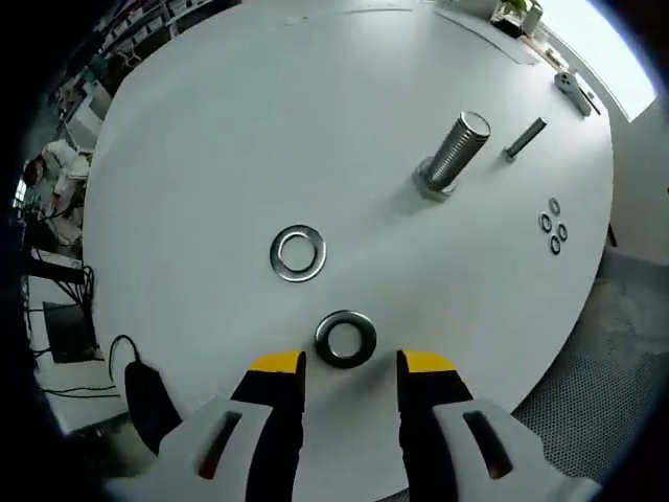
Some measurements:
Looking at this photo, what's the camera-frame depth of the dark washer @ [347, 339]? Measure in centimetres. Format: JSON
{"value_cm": 12.8}
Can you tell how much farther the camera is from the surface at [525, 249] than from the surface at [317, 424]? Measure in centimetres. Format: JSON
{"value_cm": 2.5}
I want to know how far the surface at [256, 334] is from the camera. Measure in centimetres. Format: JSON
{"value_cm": 12.8}
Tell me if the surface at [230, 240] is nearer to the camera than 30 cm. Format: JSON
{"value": true}
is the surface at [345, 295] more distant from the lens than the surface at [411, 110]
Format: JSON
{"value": false}
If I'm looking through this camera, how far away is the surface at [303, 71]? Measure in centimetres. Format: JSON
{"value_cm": 17.5}
